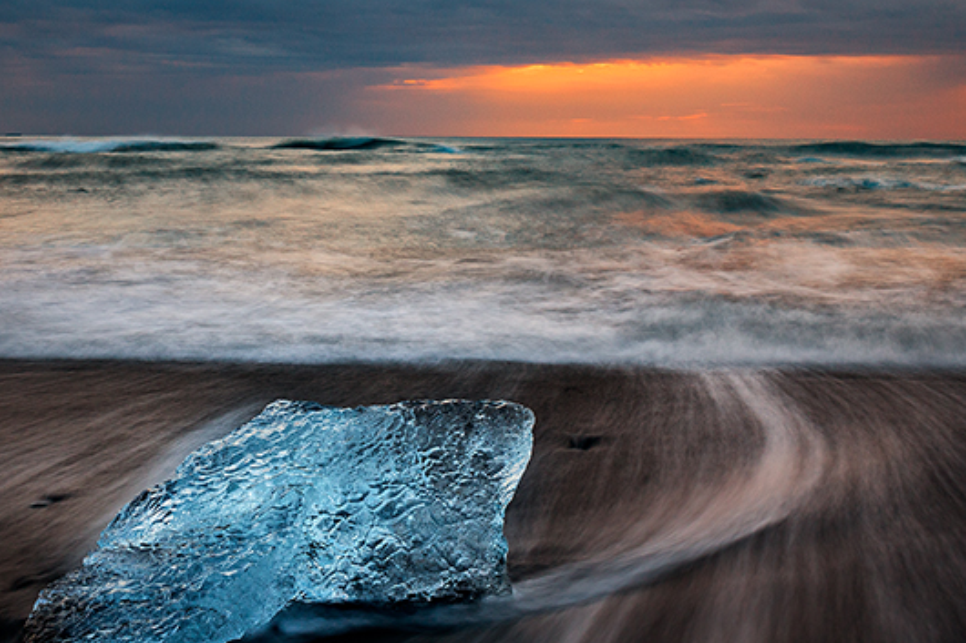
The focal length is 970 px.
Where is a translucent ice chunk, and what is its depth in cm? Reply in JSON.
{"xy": [298, 529], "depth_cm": 128.1}
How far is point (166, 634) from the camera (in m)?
1.22
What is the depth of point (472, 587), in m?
1.26
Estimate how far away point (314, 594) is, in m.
1.25
